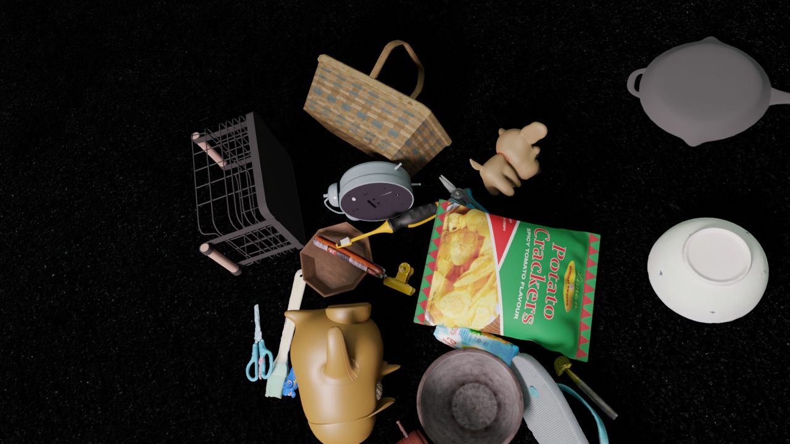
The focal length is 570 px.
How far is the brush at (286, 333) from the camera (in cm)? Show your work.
Edge pixels: (302, 271), (269, 397)
Actual size parallel to the image plane: about 21.6 cm
Size in pixels = sqrt((302 - 269)^2 + (397 - 271)^2) = 130 px
Distance = focal length * actual size / size in pixels = 570 * 21.6 / 130 = 94.7 cm
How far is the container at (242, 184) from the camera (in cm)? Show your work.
Edge pixels: (232, 119), (257, 261)
Actual size parallel to the image plane: about 25.0 cm
Size in pixels = sqrt((257 - 232)^2 + (261 - 119)^2) = 144 px
Distance = focal length * actual size / size in pixels = 570 * 25.0 / 144 = 99.0 cm
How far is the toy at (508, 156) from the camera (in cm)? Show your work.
Edge pixels: (483, 183), (547, 128)
Actual size parallel to the image plane: about 13.8 cm
Size in pixels = sqrt((547 - 483)^2 + (183 - 128)^2) = 84 px
Distance = focal length * actual size / size in pixels = 570 * 13.8 / 84 = 93.6 cm
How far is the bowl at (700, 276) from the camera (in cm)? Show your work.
Edge pixels: (647, 270), (769, 270)
Actual size parallel to the image plane: about 17.0 cm
Size in pixels = 769 - 647 = 122 px
Distance = focal length * actual size / size in pixels = 570 * 17.0 / 122 = 79.4 cm
